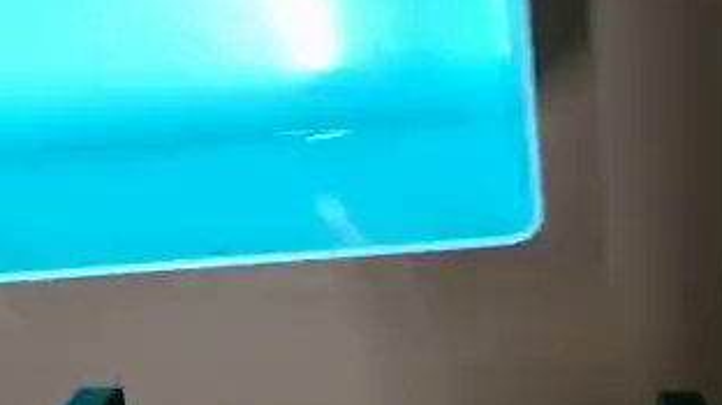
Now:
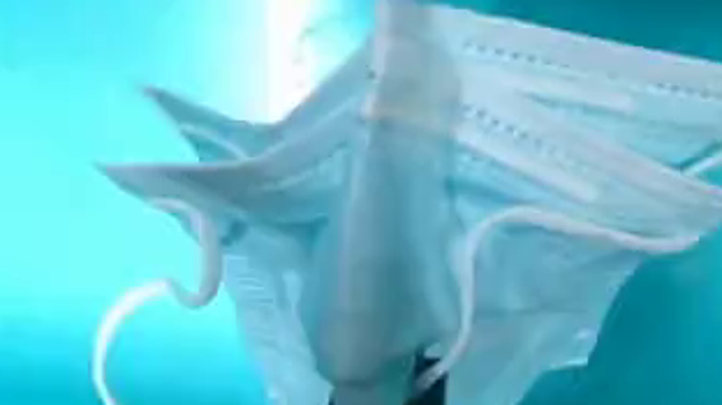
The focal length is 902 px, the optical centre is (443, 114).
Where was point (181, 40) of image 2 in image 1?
out of view
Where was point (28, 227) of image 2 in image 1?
out of view
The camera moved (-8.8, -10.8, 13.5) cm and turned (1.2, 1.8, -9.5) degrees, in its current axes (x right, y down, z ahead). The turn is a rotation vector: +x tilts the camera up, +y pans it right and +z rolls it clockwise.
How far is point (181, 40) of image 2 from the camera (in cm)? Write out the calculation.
In image 1: out of view, so can't triangulate
Estimated depth: about 26.2 cm
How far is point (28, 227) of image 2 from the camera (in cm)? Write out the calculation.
In image 1: out of view, so can't triangulate
Estimated depth: about 29.1 cm
